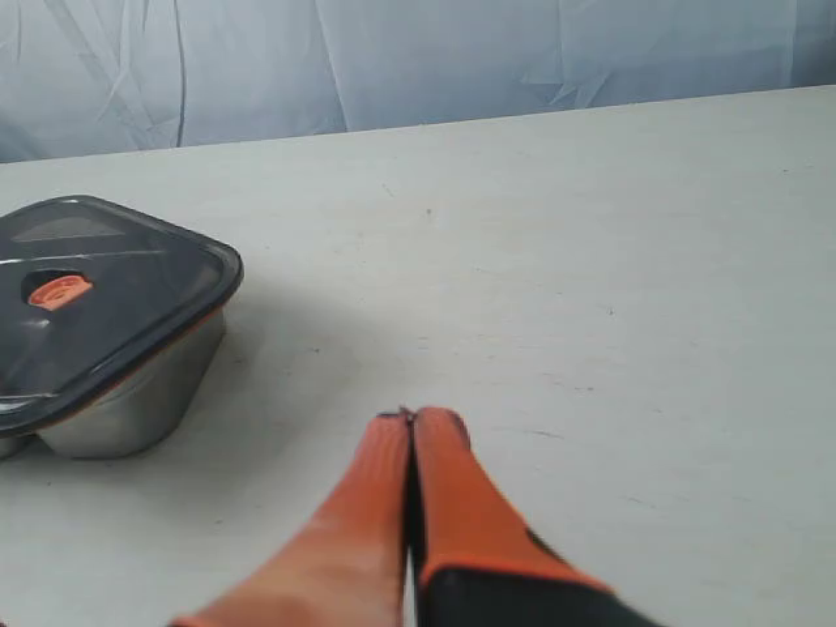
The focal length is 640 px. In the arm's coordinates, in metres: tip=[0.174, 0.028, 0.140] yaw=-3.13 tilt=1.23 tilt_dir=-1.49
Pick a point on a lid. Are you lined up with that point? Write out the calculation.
Lid: at (106, 281)
Spot straight below the gripper: below the picture
Error right in the picture ≈ -0.190 m
Error up in the picture ≈ 0.206 m
Picture right, in the arm's axes = (cos(yaw), sin(yaw)) = (cos(-3.13), sin(-3.13)) = (-1.000, -0.012)
Picture up, in the arm's axes = (-sin(yaw), cos(yaw)) = (0.012, -1.000)
Move = error right × picture right + error up × picture up = -0.190 × (-1.000, -0.012) + 0.206 × (0.012, -1.000) = (0.192, -0.204) m
New position = tip + move = (0.174, 0.028) + (0.192, -0.204) = (0.366, -0.176) m
Distance to move = √(0.192² + (-0.204)²) = 0.280 m
Lined up (within 0.02 m)? 0.280 ≥ 0.02, so no
